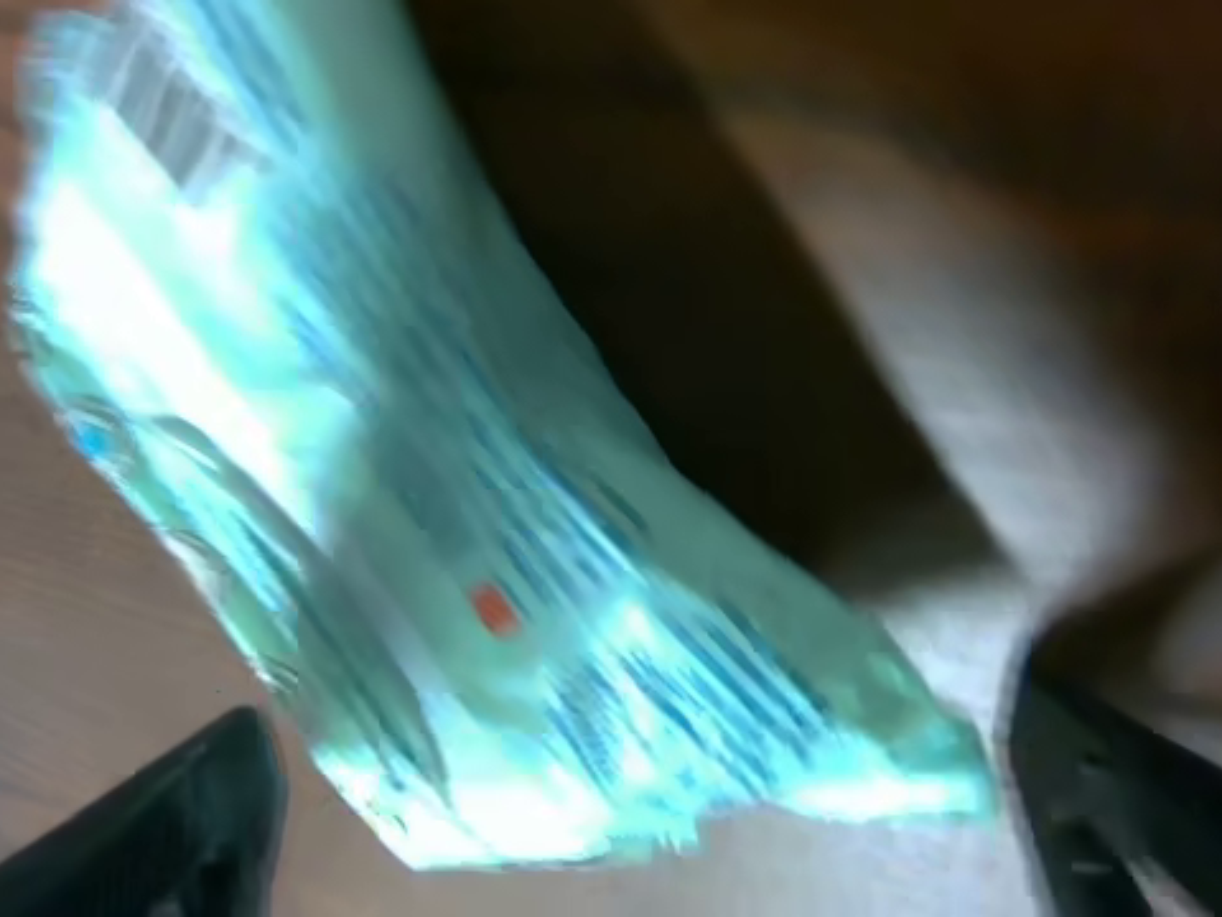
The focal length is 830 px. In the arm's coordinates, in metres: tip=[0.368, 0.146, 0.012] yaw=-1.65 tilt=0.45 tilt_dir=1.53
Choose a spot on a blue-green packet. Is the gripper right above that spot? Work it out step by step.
Blue-green packet: at (449, 513)
Where the gripper would land: (614, 758)
Gap right in the picture ≈ -0.015 m
Gap up in the picture ≈ 0.033 m
Picture right, in the arm's axes = (cos(yaw), sin(yaw)) = (cos(-1.65), sin(-1.65)) = (-0.079, -0.997)
Picture up, in the arm's axes = (-sin(yaw), cos(yaw)) = (0.997, -0.079)
Move = gap right × picture right + gap up × picture up = -0.015 × (-0.079, -0.997) + 0.033 × (0.997, -0.079) = (0.034, 0.012) m
New position = tip + move = (0.368, 0.146) + (0.034, 0.012) = (0.402, 0.158) m
Distance to move = √(0.034² + 0.012²) = 0.036 m
Lined up (within 0.02 m)? 0.036 ≥ 0.02, so no
